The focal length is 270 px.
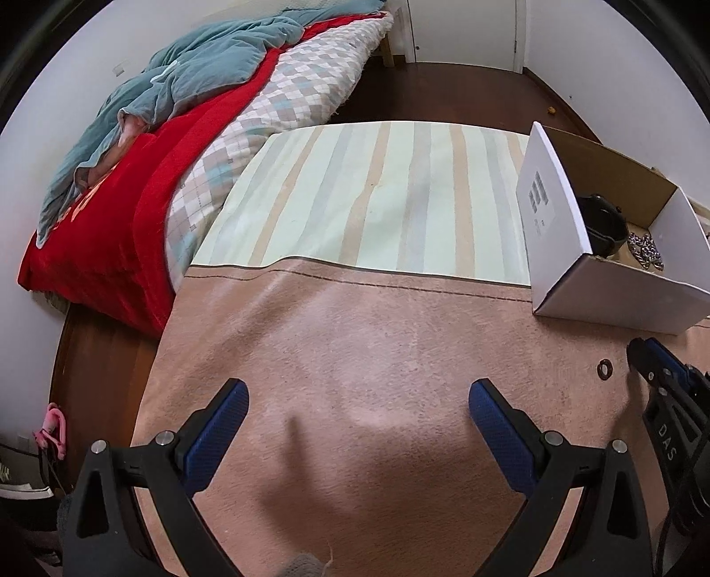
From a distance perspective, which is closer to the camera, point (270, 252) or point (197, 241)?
point (270, 252)

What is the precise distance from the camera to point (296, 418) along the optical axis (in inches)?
5.88

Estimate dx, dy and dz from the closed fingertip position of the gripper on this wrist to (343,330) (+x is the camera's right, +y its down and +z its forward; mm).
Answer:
(-8, -17, 37)

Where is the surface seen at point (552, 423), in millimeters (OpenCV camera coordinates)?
(117, 73, 119)

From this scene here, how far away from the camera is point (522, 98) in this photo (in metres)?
1.059

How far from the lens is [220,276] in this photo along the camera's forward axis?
8.10 inches

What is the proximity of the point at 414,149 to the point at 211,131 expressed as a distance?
0.252 m

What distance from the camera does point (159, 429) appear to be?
0.153 meters

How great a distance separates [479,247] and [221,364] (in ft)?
0.655

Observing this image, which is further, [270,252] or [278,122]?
[278,122]

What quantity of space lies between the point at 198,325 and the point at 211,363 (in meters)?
0.037

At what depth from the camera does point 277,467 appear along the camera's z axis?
13.7 centimetres

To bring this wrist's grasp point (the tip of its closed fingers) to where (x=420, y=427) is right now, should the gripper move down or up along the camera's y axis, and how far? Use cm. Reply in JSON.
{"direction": "down", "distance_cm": 3.5}

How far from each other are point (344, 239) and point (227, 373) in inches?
4.98

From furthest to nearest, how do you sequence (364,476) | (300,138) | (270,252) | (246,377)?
(300,138) → (270,252) → (246,377) → (364,476)

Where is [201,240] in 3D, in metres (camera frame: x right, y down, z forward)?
(-0.155, -0.060, 0.235)

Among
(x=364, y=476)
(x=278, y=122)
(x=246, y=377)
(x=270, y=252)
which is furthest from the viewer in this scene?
(x=278, y=122)

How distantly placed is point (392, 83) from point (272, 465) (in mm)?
1840

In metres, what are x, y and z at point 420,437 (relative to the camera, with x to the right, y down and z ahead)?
(0.035, 0.075, 0.134)

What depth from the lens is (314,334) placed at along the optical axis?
170 millimetres

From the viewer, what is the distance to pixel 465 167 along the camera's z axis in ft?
0.698

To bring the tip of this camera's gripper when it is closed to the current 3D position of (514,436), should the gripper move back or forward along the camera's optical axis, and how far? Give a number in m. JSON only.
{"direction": "back", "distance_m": 0.060}

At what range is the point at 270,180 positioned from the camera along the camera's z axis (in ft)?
0.822

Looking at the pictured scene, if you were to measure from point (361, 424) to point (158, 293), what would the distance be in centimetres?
26.3

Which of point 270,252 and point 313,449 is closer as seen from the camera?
point 313,449

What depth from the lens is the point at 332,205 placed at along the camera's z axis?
0.217 metres

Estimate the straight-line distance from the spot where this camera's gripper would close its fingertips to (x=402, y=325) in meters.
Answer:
0.048
